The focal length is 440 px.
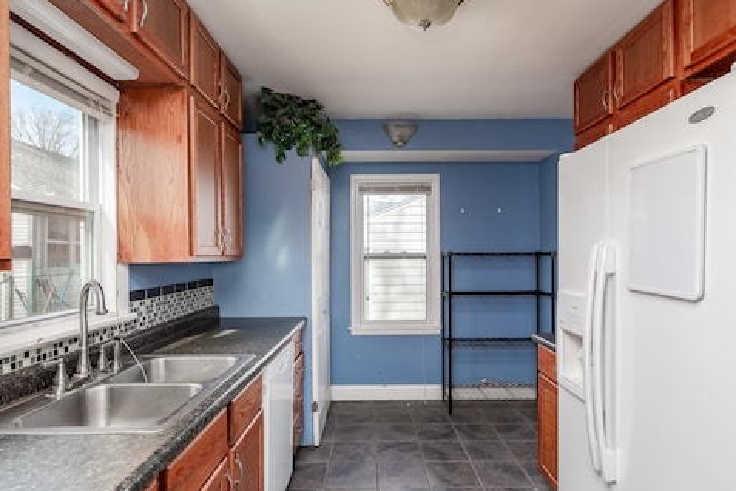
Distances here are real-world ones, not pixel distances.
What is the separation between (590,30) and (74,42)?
2.24 metres

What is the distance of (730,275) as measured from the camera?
0.90 meters

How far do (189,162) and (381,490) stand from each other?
2013 millimetres

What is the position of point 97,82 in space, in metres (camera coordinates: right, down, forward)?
(-1.11, -0.66, 1.89)

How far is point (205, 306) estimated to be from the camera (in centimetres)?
292

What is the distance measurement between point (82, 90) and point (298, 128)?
4.36 ft

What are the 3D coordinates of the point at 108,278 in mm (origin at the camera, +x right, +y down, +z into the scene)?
(-1175, 156, 2029)

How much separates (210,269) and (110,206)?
1059mm

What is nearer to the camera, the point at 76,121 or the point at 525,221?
the point at 76,121

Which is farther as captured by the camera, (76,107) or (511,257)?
(511,257)

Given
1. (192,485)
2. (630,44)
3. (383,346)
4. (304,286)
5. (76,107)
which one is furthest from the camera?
(383,346)

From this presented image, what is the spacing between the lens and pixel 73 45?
1557 mm

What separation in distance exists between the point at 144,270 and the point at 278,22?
1395 millimetres

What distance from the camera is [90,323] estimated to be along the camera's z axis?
1.79 metres

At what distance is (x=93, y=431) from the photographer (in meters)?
1.12

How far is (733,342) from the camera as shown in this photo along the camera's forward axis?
885 mm

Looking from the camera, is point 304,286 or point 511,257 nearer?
point 304,286

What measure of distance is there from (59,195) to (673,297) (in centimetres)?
211

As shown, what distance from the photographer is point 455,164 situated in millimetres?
4155

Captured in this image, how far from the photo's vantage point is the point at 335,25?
223 cm

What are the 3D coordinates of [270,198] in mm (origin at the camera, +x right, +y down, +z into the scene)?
(-655, -309, 3038)

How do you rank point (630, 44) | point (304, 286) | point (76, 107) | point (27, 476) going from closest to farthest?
point (27, 476) → point (76, 107) → point (630, 44) → point (304, 286)

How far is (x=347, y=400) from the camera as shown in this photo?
13.2ft
